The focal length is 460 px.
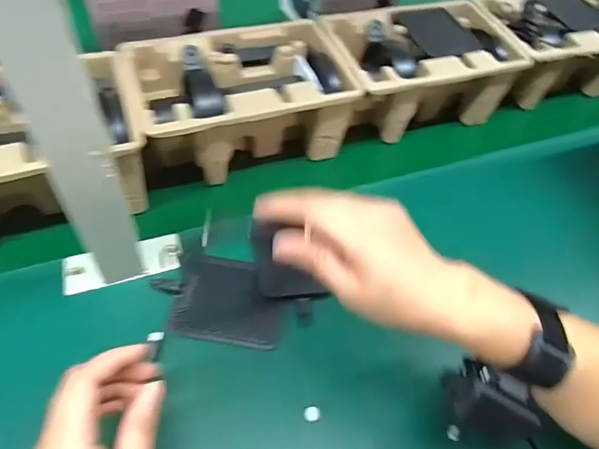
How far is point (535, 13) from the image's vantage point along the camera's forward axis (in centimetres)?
61.7

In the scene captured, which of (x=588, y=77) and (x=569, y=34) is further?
(x=588, y=77)

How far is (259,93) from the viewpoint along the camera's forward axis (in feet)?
1.499

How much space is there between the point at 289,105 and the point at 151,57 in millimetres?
166

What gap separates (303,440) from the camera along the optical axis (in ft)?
1.466

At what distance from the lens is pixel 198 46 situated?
19.51 inches

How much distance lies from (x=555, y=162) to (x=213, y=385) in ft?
1.569

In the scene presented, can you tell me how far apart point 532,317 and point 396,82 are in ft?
0.938

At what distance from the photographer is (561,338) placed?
0.997 ft

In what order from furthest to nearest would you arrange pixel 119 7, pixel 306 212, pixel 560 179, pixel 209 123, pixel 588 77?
pixel 588 77, pixel 560 179, pixel 119 7, pixel 209 123, pixel 306 212

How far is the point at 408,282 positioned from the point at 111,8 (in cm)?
44.3

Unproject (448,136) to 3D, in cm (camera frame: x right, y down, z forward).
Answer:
(20.6, -12.3, 62.6)

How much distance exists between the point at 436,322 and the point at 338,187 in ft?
1.150

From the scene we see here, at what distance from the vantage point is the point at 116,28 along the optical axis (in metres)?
0.517

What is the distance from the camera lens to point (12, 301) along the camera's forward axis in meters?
0.456

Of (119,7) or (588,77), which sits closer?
(119,7)

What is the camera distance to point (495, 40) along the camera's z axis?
0.562m

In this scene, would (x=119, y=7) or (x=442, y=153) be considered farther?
(x=442, y=153)

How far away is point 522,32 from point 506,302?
0.423 m

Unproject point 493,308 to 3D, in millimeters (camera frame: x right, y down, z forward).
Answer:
(125, 53, 300)

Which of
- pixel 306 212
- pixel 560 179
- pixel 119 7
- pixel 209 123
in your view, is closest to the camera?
pixel 306 212

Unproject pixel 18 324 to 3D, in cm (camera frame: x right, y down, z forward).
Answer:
(-26.3, 9.2, 45.6)

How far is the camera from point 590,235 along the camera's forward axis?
558 millimetres
